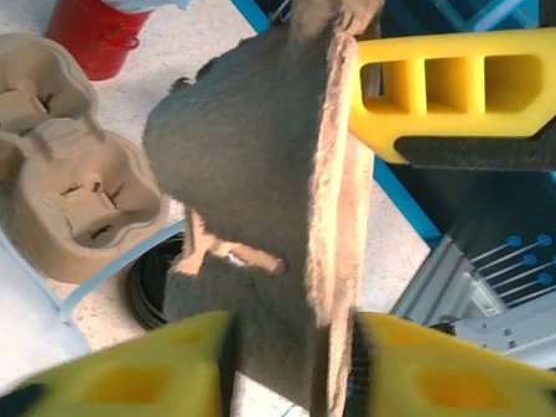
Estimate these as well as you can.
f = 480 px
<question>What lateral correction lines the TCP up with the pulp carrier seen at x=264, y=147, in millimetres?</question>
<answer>left by 5 millimeters</answer>
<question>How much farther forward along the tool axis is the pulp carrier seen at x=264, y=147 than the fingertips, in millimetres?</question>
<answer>6 millimeters</answer>
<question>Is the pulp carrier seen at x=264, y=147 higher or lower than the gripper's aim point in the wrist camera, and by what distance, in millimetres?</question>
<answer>up by 37 millimeters</answer>
